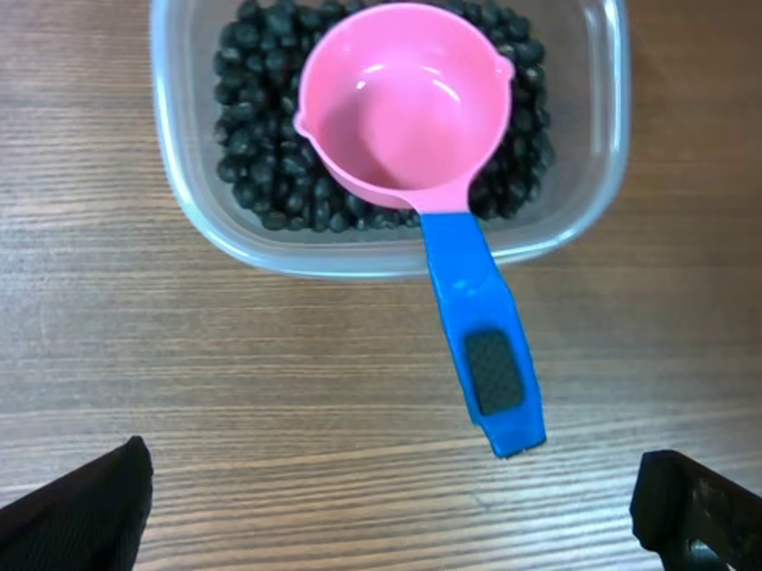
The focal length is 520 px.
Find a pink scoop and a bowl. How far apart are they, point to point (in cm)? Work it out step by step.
Pink scoop: at (408, 73), depth ≈ 19.9 cm
Bowl: at (581, 26), depth ≈ 18.8 cm
Offset in the image plane ≈ 6.5 cm
Depth offset = 19.9 - 18.8 = 1.1 cm
Total distance = √(offset in the image plane² + depth offset²) = √(6.5² + 1.1²) = 6.6 cm
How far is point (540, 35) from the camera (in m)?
0.21
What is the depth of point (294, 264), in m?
0.17
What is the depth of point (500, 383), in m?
0.16
